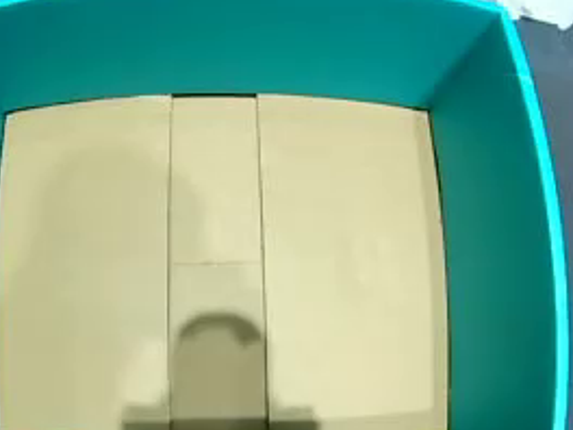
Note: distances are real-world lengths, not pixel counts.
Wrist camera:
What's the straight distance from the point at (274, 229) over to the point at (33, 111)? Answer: 22.4 centimeters
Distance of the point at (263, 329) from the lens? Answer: 31.9 centimeters
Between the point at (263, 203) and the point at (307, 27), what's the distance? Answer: 13.3 centimeters
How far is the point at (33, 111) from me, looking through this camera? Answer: 33.9 centimeters
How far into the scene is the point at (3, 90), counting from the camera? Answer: 30.3 centimeters
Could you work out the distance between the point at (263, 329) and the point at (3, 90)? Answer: 27.5 centimeters
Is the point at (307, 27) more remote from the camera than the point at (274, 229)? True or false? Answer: False
